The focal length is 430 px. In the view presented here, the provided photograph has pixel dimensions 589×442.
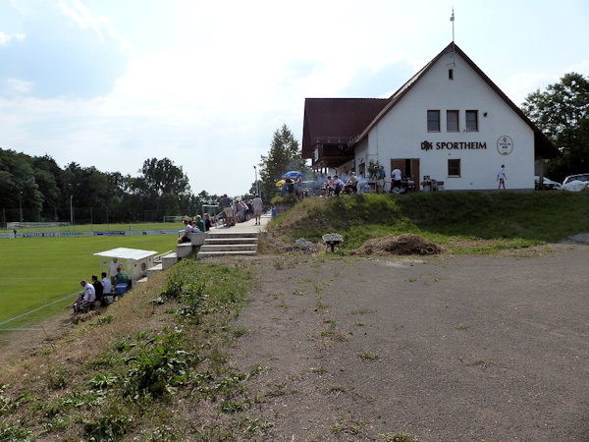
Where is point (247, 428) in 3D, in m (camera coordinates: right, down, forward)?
(-0.44, 1.95, 4.05)

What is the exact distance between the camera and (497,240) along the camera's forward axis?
1844cm

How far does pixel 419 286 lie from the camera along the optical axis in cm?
1039

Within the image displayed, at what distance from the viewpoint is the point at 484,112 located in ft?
89.8

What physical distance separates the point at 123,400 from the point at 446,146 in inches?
1026

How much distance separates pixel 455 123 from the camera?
2756cm

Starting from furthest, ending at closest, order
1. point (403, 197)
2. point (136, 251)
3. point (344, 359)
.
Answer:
point (403, 197)
point (136, 251)
point (344, 359)

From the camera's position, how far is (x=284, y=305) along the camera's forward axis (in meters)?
8.60

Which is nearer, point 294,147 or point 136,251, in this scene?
point 136,251

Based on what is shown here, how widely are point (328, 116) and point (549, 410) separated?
29991 mm

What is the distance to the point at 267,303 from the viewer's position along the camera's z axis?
8852 millimetres

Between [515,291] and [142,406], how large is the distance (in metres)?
8.14

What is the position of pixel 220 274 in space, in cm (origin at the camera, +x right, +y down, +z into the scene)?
(-205, 148, 1192)

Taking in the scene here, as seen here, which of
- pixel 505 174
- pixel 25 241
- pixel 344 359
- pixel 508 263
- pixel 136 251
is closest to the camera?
pixel 344 359

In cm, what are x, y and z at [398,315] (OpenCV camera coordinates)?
(186, 170, 774)

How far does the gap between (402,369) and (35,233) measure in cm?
5946

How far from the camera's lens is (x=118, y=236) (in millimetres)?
51406

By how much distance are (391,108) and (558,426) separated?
24555mm

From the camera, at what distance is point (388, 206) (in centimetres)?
2141

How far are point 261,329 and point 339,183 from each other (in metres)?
17.0

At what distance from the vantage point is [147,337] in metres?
6.80

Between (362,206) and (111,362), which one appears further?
(362,206)

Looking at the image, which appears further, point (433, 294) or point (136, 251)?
point (136, 251)
